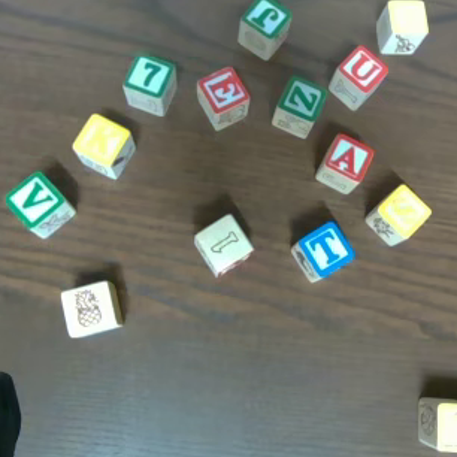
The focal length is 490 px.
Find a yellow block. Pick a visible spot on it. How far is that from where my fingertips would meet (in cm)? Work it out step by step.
Where the fingertips would meet: pixel (243, 402), depth ~ 9.5 cm
Yellow block: pixel (103, 135), depth ~ 33.7 cm
Forward = object depth - fingertip depth = 33.7 - 9.5 = 24.2 cm
Right of the fingertips ~ -9.9 cm
Down from the fingertips ~ -10.0 cm
Straight-line distance = sqrt(forward**2 + right**2 + down**2) = sqrt(24.2**2 + (-9.9)**2 + (-10.0)**2) = 28.0 cm
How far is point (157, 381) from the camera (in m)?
0.33
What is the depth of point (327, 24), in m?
0.41
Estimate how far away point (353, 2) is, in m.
0.42
